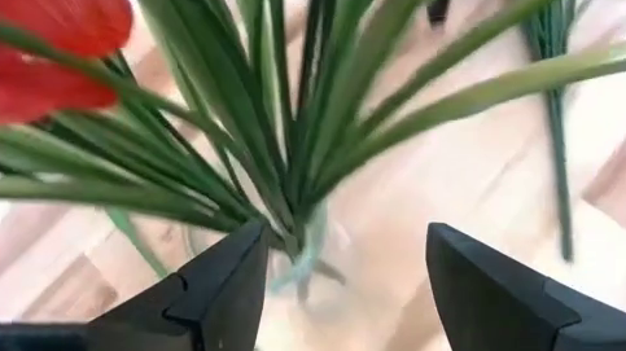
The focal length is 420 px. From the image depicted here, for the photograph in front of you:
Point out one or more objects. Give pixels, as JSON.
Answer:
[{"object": "green stalks", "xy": [285, 128]}]

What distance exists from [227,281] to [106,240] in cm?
25.3

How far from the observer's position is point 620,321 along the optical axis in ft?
0.20

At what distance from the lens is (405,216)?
0.879 ft

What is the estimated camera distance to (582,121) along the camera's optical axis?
0.890 feet

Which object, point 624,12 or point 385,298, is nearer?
point 385,298

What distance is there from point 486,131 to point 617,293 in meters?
0.12

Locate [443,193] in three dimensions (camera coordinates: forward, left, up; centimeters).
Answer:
(26.9, -8.4, -1.2)

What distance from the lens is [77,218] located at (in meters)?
0.30

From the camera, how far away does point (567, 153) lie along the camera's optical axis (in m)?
0.27

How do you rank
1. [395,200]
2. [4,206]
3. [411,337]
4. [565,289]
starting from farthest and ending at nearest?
[4,206] → [395,200] → [411,337] → [565,289]

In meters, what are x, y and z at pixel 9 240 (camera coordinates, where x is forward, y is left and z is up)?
(0.299, 0.217, -0.046)

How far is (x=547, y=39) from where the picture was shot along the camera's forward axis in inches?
11.07

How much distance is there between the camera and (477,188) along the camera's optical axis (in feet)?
0.88

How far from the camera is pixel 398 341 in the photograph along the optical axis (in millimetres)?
246

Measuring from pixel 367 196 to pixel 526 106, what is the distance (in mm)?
124

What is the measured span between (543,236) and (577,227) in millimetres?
21

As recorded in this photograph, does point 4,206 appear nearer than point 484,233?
No
